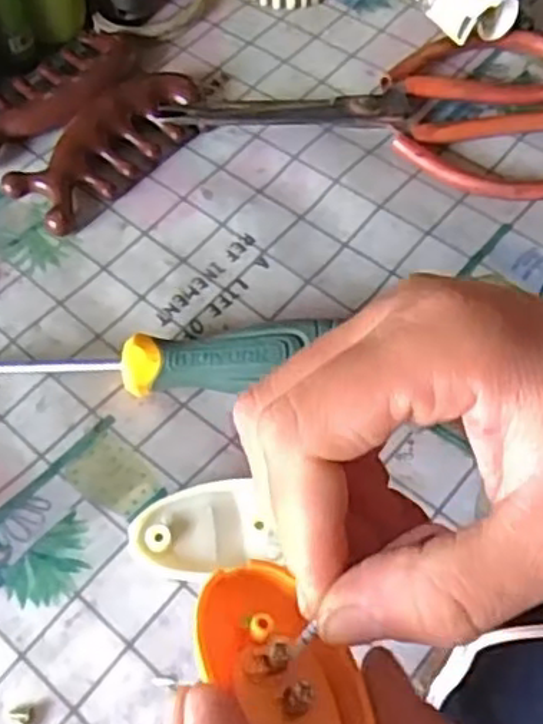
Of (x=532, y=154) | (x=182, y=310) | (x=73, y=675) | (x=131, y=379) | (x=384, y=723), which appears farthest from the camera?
(x=532, y=154)

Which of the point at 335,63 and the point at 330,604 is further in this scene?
the point at 335,63

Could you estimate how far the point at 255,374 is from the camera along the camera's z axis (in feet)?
0.959

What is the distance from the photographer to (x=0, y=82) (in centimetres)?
39.8

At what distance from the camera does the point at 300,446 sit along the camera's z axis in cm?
16.7

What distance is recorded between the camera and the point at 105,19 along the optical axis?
0.420 meters

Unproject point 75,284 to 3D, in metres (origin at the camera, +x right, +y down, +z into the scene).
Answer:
(-0.084, -0.033, 0.343)

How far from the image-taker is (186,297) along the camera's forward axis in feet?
1.111

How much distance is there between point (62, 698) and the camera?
26.0 centimetres

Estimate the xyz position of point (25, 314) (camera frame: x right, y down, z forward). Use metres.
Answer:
(-0.103, -0.020, 0.334)

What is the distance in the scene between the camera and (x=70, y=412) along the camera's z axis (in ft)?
1.017

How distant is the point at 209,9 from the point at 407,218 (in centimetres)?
18.0

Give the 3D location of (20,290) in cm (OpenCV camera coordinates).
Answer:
(-10.7, -3.1, 34.1)

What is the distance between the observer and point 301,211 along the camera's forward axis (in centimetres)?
36.0

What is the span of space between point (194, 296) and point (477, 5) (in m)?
0.191

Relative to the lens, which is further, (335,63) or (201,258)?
(335,63)

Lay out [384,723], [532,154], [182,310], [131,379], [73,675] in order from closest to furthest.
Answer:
[384,723] < [73,675] < [131,379] < [182,310] < [532,154]

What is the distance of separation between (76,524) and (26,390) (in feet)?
0.197

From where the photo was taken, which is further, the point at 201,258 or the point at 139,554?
the point at 201,258

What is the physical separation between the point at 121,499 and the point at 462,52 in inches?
10.86

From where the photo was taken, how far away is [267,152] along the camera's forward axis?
376 mm

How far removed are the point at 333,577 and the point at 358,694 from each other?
26mm

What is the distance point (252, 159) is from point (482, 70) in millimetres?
131
